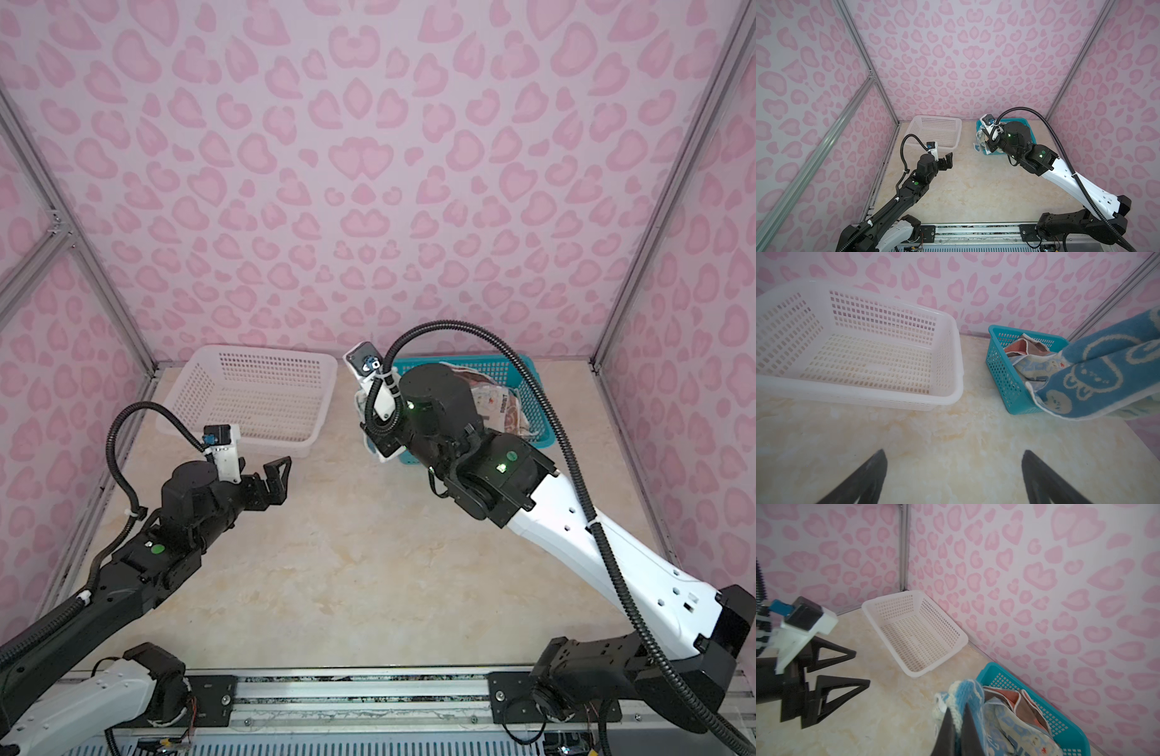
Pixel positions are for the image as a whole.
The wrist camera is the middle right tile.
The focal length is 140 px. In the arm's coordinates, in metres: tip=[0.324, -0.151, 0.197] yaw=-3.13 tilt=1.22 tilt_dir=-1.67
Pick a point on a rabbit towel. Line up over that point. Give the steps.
Rabbit towel: pixel (1097, 374)
Going straight down, the gripper lands at: (919, 491)
Error right in the picture ≈ 0.240 m
Error up in the picture ≈ 0.127 m
Picture right, in the arm's axes = (cos(yaw), sin(yaw)) = (cos(-3.13), sin(-3.13)) = (-1.000, -0.012)
Picture up, in the arm's axes = (-sin(yaw), cos(yaw)) = (0.012, -1.000)
Move = error right · picture right + error up · picture up = 0.240 · (-1.000, -0.012) + 0.127 · (0.012, -1.000) = (-0.238, -0.130) m
New position = tip + move = (0.324, -0.151) + (-0.238, -0.130) = (0.086, -0.281) m
Distance to move = √((-0.238)² + (-0.130)²) = 0.271 m
Lined up to begin with (within 0.02 m)? 0.271 ≥ 0.02, so no
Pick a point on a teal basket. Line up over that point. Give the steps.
Teal basket: pixel (1000, 369)
Going straight down, the gripper lands at: (919, 491)
Error right in the picture ≈ 0.174 m
Error up in the picture ≈ 0.243 m
Picture right, in the arm's axes = (cos(yaw), sin(yaw)) = (cos(-3.13), sin(-3.13)) = (-1.000, -0.012)
Picture up, in the arm's axes = (-sin(yaw), cos(yaw)) = (0.012, -1.000)
Move = error right · picture right + error up · picture up = 0.174 · (-1.000, -0.012) + 0.243 · (0.012, -1.000) = (-0.171, -0.245) m
New position = tip + move = (0.324, -0.151) + (-0.171, -0.245) = (0.153, -0.396) m
Distance to move = √((-0.171)² + (-0.245)²) = 0.299 m
Lined up to begin with (within 0.02 m)? 0.299 ≥ 0.02, so no
